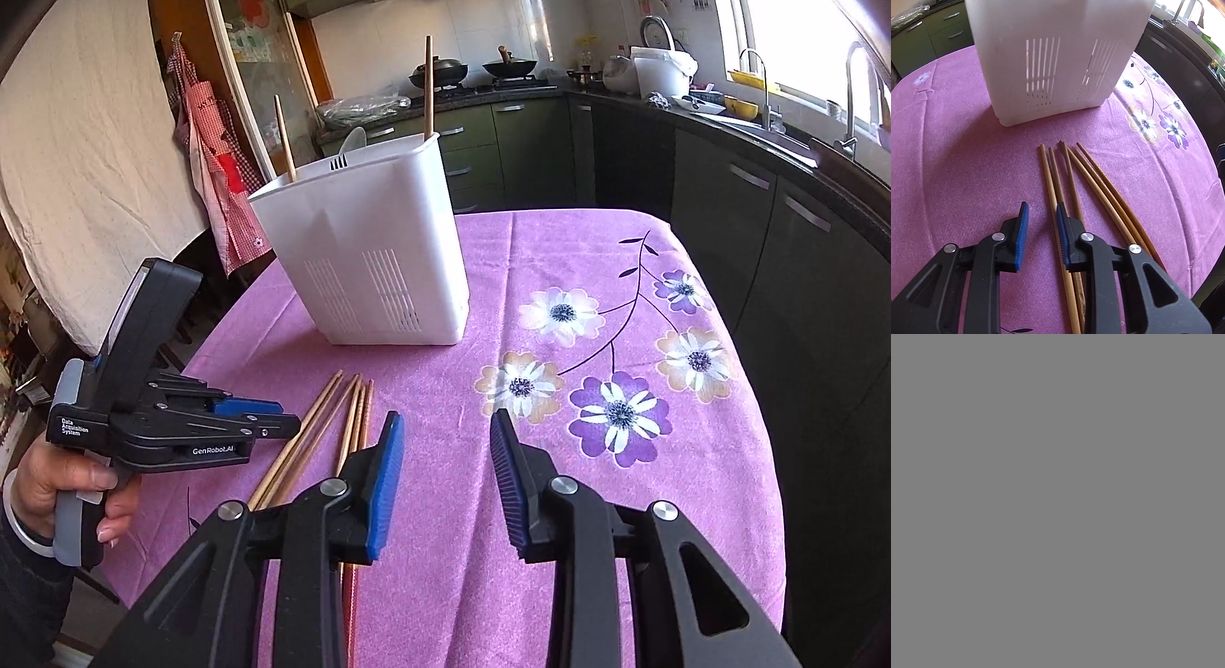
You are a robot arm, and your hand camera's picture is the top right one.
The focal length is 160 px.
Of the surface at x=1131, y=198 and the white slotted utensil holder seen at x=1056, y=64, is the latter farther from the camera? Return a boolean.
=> False
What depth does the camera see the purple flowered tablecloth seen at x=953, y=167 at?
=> Approx. 13.3 centimetres
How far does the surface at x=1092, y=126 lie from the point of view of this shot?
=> Approx. 17.5 centimetres
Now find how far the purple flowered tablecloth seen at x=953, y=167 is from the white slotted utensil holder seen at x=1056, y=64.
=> Approx. 13.4 centimetres
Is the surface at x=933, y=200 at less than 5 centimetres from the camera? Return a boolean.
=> False
